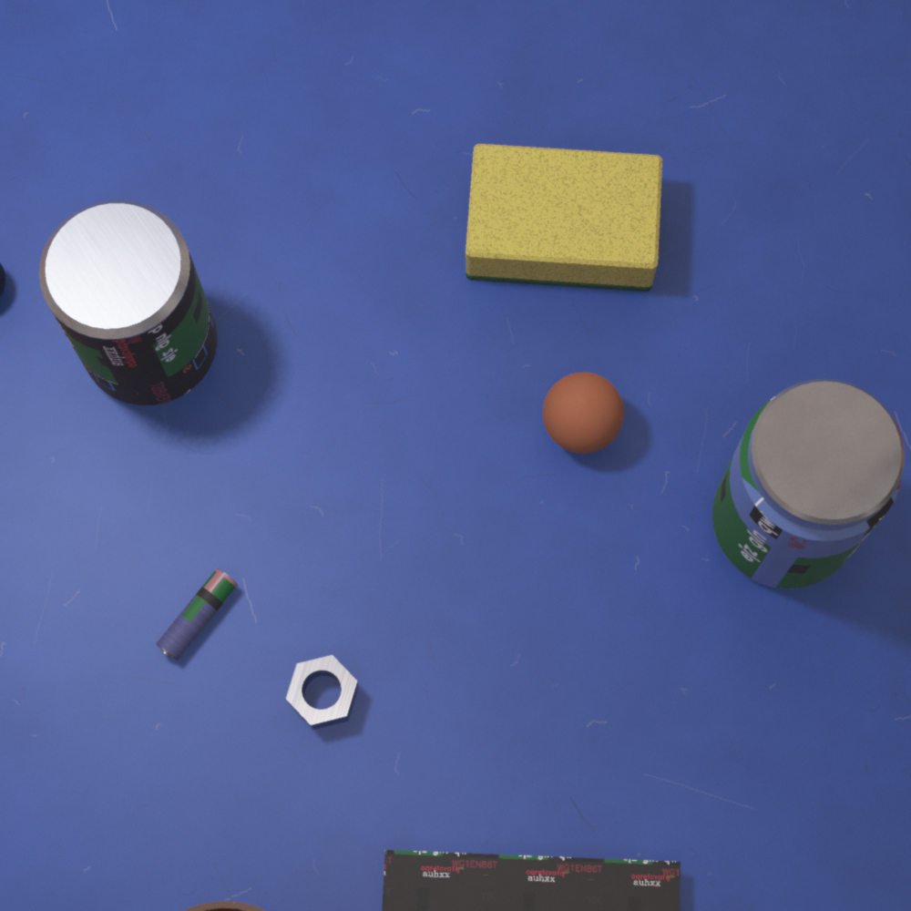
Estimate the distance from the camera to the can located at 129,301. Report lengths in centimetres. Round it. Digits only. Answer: 88
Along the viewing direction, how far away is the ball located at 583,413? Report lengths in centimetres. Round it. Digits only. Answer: 94
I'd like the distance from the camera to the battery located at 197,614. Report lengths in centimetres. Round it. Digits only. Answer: 94
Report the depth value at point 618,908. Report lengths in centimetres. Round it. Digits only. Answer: 89
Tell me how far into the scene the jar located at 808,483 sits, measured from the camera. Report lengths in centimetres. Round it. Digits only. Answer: 84
